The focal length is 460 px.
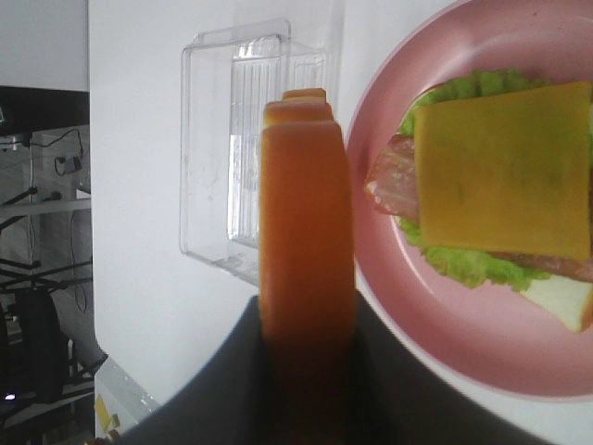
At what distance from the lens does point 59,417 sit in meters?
3.005

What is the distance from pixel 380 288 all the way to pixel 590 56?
172mm

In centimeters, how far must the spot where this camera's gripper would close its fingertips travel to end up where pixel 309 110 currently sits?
5.8

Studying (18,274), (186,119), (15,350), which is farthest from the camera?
(18,274)

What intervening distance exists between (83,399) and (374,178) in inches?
134.32

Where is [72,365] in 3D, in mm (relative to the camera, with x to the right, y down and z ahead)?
(-1623, 1166, 3395)

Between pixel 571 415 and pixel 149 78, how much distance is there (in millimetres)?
518

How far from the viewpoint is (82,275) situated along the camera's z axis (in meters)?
3.093

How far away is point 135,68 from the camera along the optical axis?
58.1 centimetres

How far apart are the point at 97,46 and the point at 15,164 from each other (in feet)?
11.748

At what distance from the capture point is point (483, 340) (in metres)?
0.272

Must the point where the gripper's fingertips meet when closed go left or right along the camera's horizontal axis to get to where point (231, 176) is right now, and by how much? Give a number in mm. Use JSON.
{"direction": "left", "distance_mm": 64}

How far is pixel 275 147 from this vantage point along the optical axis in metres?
0.101

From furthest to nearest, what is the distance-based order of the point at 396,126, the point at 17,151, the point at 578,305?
the point at 17,151, the point at 396,126, the point at 578,305

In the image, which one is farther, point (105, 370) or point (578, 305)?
point (105, 370)

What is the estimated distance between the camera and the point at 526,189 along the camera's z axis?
0.734 feet

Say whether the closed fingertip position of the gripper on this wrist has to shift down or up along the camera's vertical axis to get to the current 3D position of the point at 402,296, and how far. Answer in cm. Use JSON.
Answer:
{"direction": "down", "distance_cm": 2.8}

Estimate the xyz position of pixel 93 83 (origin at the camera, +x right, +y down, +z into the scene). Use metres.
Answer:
(-0.296, -0.176, 0.681)

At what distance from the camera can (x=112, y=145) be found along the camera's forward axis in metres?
0.649

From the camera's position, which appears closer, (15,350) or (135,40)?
(135,40)

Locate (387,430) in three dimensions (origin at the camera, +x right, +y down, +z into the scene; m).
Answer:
(0.012, 0.030, 0.063)

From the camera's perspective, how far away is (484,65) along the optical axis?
26.5cm

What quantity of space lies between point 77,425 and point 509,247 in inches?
140.21

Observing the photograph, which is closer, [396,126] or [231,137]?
[396,126]

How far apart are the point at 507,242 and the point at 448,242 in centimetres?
3.1

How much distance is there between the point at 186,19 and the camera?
0.489 metres

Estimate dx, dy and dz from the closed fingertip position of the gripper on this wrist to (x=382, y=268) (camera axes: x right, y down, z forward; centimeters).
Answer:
(5.7, 1.1, 18.8)
